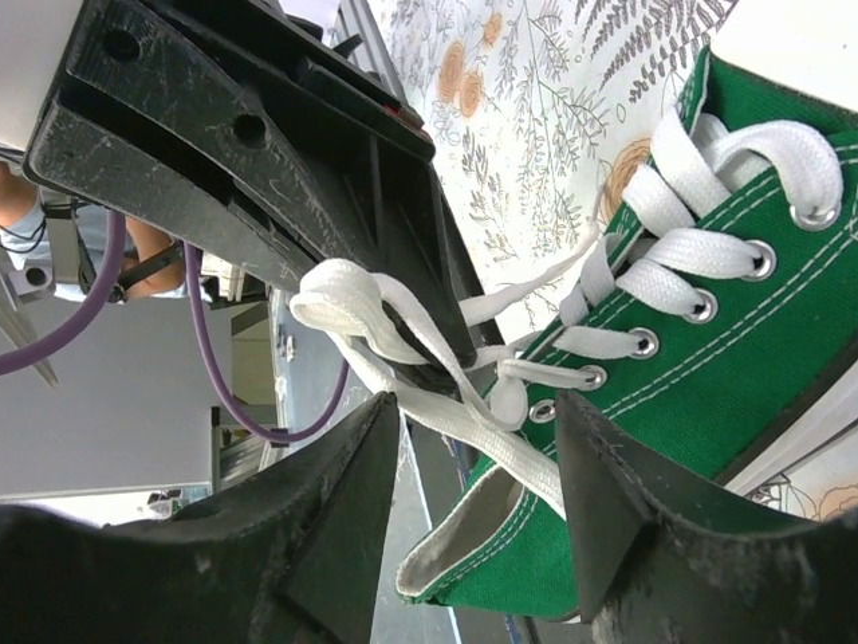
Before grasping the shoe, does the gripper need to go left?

no

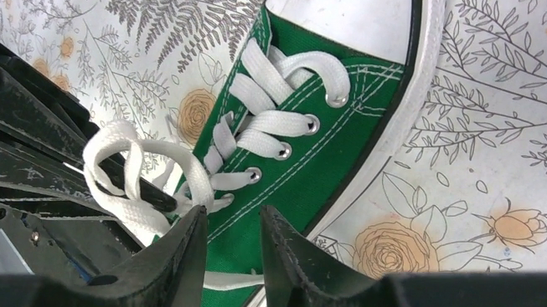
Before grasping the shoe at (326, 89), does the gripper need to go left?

no

